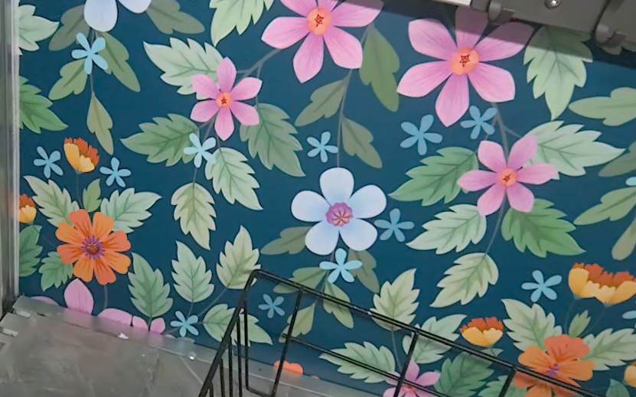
depth to the spot at pixel 337,333: 57.9 cm
camera depth of the spot at pixel 553,269: 54.9 cm
depth of the spot at pixel 285,57: 45.3 cm
nearest to cam (the spot at pixel 187,326|the spot at pixel 174,126): The spot at pixel 174,126
measured depth of the spot at pixel 448,229: 53.0 cm
camera-to-spot at pixel 291,388 distance: 55.2 cm
distance the spot at pixel 187,326 to the spot at pixel 174,126: 22.5 cm
